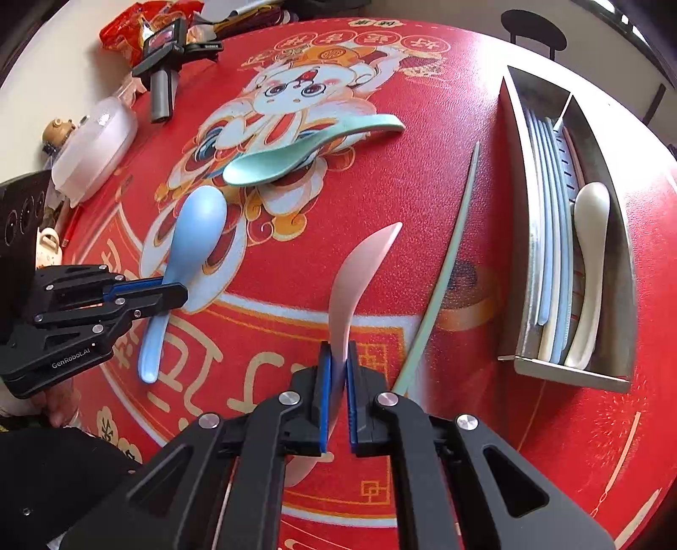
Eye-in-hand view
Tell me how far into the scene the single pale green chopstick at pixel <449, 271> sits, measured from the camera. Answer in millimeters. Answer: 141 millimeters
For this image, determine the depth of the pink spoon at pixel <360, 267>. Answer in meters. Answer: 0.11 meters
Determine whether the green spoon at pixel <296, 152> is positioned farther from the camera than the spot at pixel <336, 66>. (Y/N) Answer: N
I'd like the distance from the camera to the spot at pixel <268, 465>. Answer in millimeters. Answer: 53 millimeters
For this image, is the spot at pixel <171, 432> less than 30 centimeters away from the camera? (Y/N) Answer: Y
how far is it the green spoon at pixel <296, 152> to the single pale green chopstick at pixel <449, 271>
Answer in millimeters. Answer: 138 millimeters
